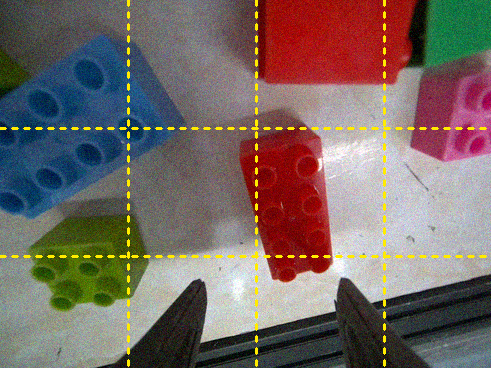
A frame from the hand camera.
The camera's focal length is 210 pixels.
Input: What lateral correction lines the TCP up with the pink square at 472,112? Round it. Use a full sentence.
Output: The arm's lateral step to align the jaws with the pink square at 472,112 is 8 cm right.
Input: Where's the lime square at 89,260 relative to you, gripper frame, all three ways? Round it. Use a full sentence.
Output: From the current fingertip position, the lime square at 89,260 is reached by moving 7 cm left, 2 cm up and 0 cm back.
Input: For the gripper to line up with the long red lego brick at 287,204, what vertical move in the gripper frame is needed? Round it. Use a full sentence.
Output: Measured in the wrist cam image, the long red lego brick at 287,204's vertical distance from the end effector's aim line is 4 cm up.
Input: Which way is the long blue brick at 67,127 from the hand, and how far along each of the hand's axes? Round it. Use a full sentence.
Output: The three-part move needed to put the fingertips on the long blue brick at 67,127 is 6 cm left, 7 cm up and 0 cm forward.
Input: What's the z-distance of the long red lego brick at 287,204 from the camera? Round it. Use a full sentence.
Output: The z-distance from the camera to the long red lego brick at 287,204 is 9 cm.
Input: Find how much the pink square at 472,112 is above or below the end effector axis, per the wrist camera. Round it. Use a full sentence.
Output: For the arm to point straight at the pink square at 472,112, its up/down shift in the gripper's own frame is 7 cm up.
